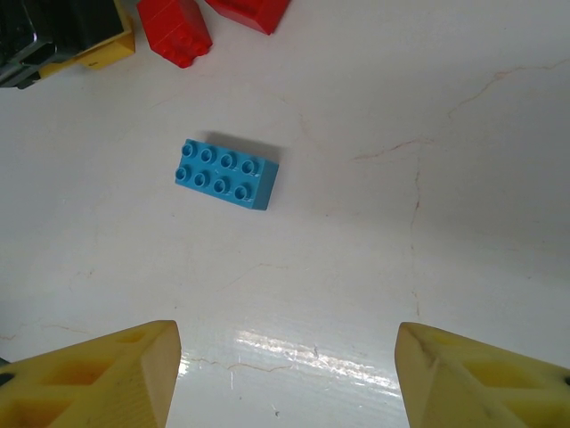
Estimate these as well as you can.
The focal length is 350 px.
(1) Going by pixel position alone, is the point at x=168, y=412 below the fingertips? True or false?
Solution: True.
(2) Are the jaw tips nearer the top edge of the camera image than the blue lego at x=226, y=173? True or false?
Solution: False.
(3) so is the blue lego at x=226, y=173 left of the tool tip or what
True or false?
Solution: True.
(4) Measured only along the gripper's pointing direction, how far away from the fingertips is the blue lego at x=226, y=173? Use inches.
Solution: 5.5 in from the fingertips.
